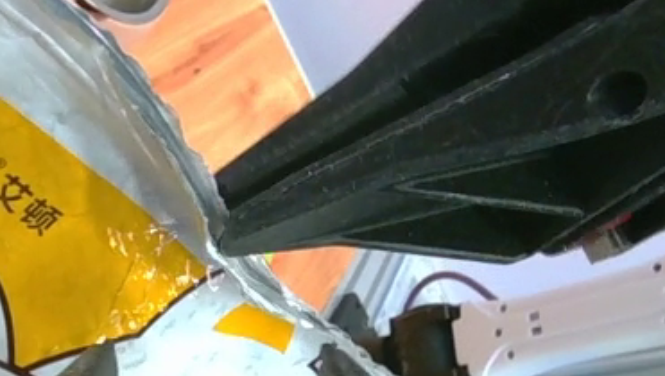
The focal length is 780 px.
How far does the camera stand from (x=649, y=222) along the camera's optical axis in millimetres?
189

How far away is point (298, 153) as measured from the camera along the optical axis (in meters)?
0.16

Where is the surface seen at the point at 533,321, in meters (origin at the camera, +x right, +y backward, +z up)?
(0.140, -0.567, -0.096)

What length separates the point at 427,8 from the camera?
16.1 cm

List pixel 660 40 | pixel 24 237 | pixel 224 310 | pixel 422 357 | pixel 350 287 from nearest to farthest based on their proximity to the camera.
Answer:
pixel 660 40, pixel 24 237, pixel 224 310, pixel 422 357, pixel 350 287

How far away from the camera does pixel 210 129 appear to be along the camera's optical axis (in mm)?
650

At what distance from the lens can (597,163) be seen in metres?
0.18

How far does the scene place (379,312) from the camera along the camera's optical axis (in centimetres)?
81.7

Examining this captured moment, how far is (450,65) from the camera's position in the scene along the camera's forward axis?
0.16 meters

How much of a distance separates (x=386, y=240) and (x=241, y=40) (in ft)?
1.91

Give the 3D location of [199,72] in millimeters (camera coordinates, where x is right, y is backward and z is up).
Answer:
(-114, -664, 97)

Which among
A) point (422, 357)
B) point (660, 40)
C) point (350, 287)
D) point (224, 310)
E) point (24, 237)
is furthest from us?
point (350, 287)

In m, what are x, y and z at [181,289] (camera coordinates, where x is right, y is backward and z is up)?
(-0.036, -0.183, -0.024)

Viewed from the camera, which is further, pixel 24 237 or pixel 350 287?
pixel 350 287

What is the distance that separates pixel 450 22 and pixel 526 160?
0.126 ft

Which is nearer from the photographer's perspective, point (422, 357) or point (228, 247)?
point (228, 247)

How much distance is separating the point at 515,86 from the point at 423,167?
22 millimetres

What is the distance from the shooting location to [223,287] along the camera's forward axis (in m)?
0.19

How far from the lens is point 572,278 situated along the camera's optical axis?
935 millimetres

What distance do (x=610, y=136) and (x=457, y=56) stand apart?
0.04m

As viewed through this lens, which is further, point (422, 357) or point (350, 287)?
point (350, 287)

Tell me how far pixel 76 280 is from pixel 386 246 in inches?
2.85

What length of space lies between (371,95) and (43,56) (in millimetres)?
65
